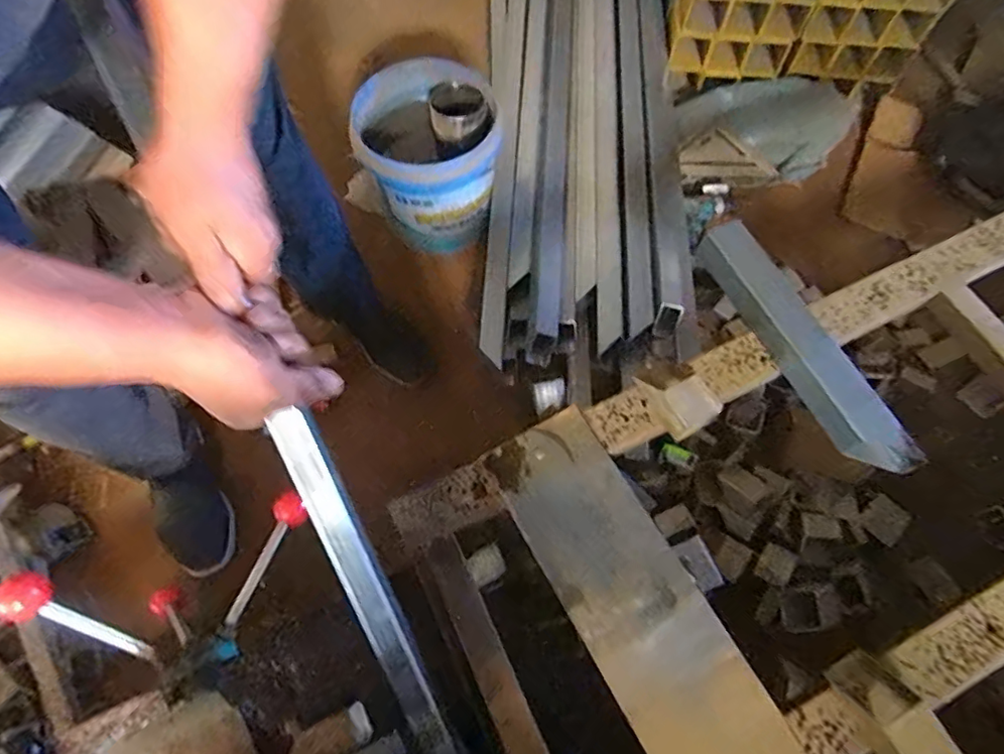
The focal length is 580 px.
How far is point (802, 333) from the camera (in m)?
0.544
